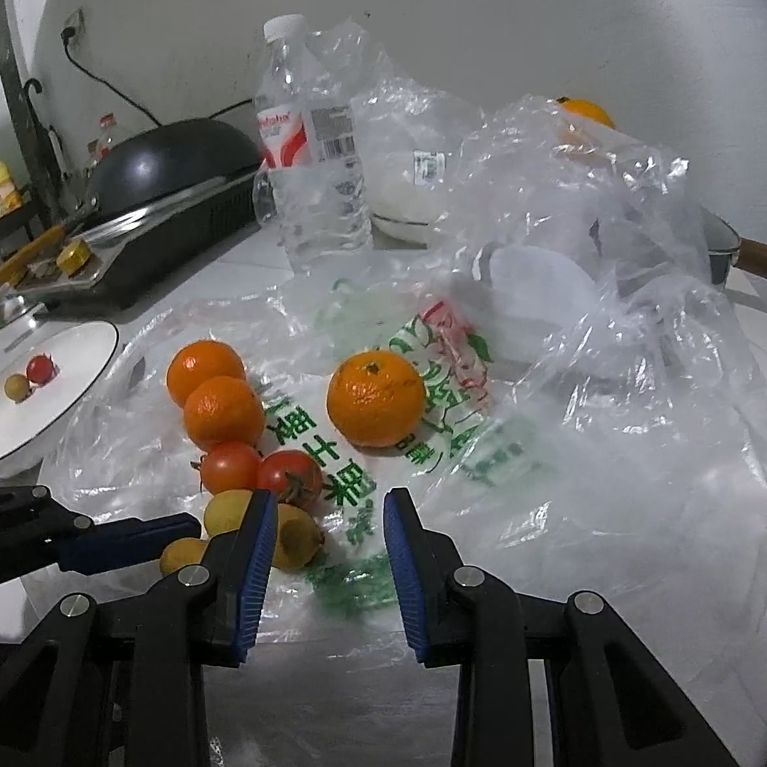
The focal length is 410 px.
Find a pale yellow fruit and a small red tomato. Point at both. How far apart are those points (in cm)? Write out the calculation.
Pale yellow fruit: pixel (183, 552), depth ≈ 13.5 cm
Small red tomato: pixel (289, 474), depth ≈ 15.6 cm
Difference across the image ≈ 4.7 cm
Depth difference = 15.6 - 13.5 = 2.1 cm
Distance = √(difference across the image² + depth difference²) = √(4.7² + 2.1²) = 5.1 cm
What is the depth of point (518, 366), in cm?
17.1
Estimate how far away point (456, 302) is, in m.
0.177
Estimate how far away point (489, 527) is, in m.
0.139
